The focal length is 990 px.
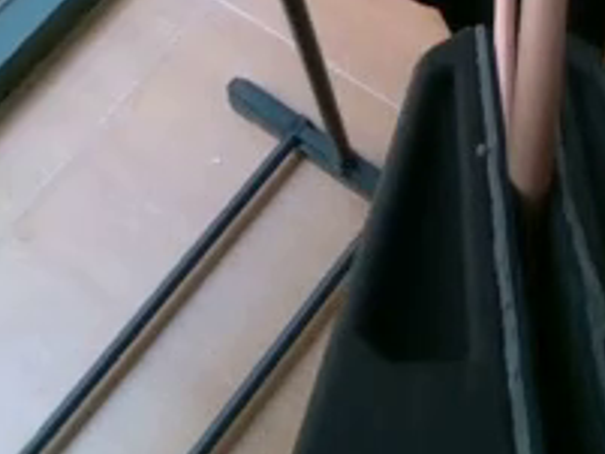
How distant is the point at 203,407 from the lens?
1.272 metres

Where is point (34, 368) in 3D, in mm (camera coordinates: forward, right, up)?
(1330, -332, -173)

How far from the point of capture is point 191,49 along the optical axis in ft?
4.768

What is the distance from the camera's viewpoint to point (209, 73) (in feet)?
4.701

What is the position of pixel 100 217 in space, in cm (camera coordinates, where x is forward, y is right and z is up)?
(138.6, -26.7, 1.7)

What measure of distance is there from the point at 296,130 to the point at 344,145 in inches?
5.31

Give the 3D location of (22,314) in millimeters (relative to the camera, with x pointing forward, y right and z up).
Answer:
(1358, -357, -107)

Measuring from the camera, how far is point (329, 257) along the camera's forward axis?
4.281ft

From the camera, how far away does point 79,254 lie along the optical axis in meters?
1.374

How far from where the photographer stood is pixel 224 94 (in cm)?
141.6

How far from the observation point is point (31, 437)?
1300mm

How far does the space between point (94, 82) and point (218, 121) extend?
0.201m

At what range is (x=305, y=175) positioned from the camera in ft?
4.440

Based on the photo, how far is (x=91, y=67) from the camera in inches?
58.01

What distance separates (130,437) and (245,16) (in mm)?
607
